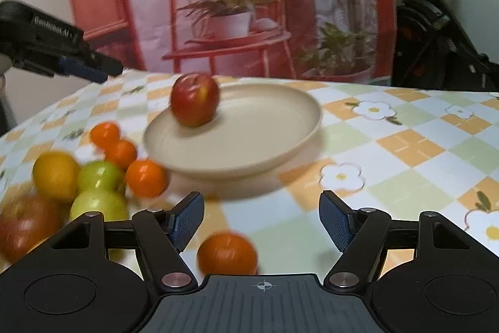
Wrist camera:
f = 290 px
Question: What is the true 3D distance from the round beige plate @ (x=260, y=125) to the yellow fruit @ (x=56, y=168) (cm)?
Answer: about 22 cm

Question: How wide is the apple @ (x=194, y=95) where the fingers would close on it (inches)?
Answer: about 2 in

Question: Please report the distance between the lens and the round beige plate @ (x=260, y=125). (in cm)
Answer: about 33 cm

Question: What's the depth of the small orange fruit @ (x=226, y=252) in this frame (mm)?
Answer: about 149 mm

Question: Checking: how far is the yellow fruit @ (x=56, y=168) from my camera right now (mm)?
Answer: about 215 mm

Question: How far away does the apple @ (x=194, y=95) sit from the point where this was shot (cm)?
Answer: about 32 cm

